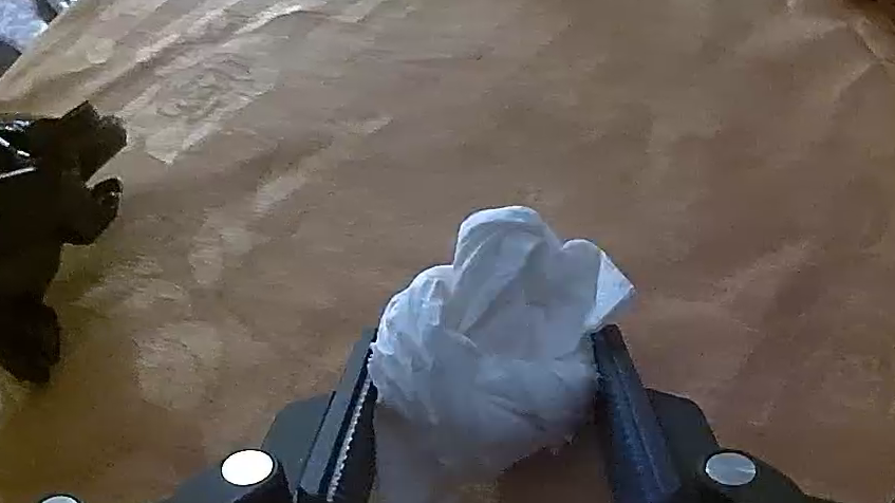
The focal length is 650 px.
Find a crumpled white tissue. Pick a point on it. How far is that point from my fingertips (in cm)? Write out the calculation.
Where the fingertips would meet: at (497, 370), depth ≈ 12.9 cm
Crumpled white tissue: at (491, 331), depth ≈ 10.7 cm
Ahead = object depth - fingertip depth = 10.7 - 12.9 = -2.2 cm
Right of the fingertips ≈ -0.1 cm
Down from the fingertips ≈ -1.3 cm
Total distance = √(ahead² + right² + down²) = √((-2.2)² + (-0.1)² + (-1.3)²) = 2.6 cm
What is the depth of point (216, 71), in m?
0.206
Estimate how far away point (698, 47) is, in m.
0.194
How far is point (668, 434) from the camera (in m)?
0.084
